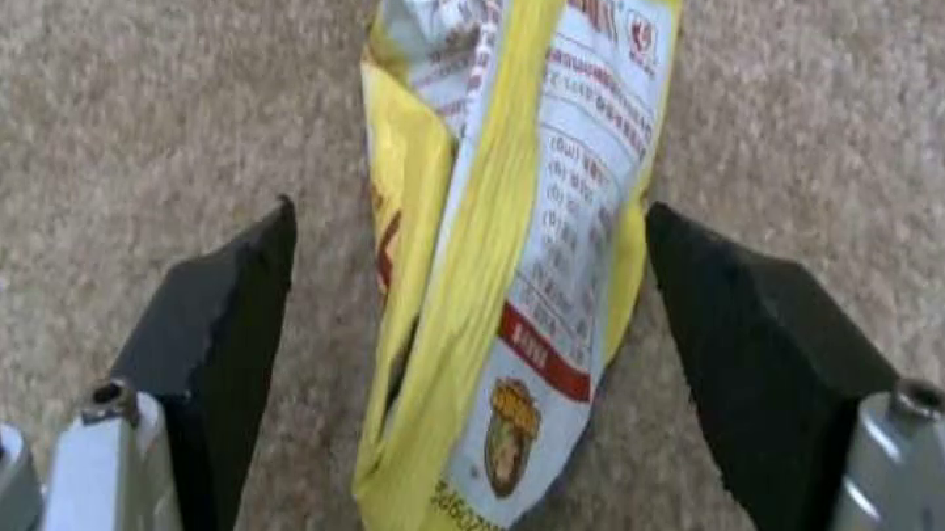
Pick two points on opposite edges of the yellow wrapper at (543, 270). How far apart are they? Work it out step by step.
Physical span: about 5.5 cm
Opposite edges: (377, 245), (640, 285)
Apparent span = sqrt((640 - 377)^2 + (285 - 245)^2) = 266 px
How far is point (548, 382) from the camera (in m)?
0.11
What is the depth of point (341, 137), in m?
0.14
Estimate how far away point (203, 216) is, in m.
0.14
